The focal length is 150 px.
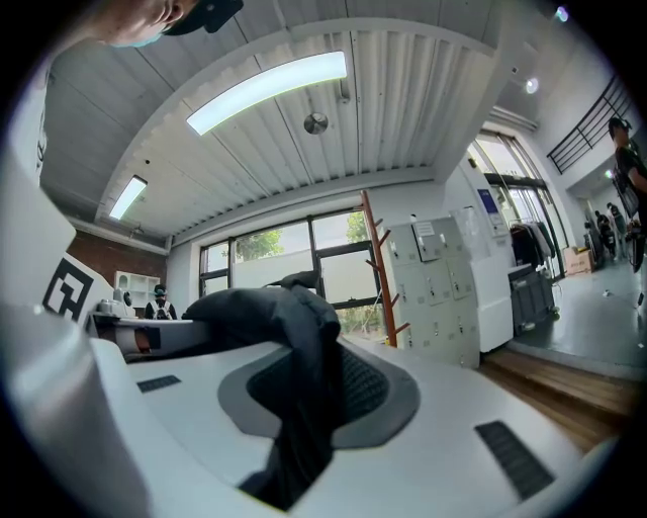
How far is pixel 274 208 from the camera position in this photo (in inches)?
93.57

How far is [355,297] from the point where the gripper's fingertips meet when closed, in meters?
2.223

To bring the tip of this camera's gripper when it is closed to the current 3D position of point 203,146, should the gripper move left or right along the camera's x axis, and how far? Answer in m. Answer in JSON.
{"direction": "left", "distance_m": 1.378}

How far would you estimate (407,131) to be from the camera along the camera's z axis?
1.425 m

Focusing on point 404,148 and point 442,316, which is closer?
point 442,316

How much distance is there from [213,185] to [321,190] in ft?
5.387

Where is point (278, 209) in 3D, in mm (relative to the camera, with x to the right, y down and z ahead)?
(-770, -824, 2376)

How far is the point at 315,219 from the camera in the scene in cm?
258.1

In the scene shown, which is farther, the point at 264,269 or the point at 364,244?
the point at 264,269

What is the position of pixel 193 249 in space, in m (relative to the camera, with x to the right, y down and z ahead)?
(-2.868, -0.234, 2.709)

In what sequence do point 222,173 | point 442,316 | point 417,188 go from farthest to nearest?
1. point 417,188
2. point 222,173
3. point 442,316

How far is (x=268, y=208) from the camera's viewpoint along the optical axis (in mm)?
2336

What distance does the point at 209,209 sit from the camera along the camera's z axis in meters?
2.327

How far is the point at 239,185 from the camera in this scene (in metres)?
1.974

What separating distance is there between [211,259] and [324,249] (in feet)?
8.294

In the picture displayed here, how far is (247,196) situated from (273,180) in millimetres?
579

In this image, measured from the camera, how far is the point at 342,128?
1399mm

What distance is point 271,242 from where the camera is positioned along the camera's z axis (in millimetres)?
2645

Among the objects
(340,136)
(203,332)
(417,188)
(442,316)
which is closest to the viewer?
(203,332)

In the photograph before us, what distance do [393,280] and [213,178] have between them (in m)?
2.645

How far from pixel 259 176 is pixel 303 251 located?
1317 mm

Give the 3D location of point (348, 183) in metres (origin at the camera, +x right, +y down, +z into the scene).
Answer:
(0.343, -1.154, 2.144)

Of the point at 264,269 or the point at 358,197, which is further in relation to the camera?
the point at 264,269

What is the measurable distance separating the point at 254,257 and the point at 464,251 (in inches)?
123.92

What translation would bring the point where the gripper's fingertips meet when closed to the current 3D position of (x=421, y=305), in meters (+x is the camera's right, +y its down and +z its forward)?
(0.960, 0.395, 1.239)

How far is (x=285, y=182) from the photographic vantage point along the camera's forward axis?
6.990ft

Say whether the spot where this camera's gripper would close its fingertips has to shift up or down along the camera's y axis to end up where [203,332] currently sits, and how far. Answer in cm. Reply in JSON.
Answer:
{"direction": "down", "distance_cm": 2.2}
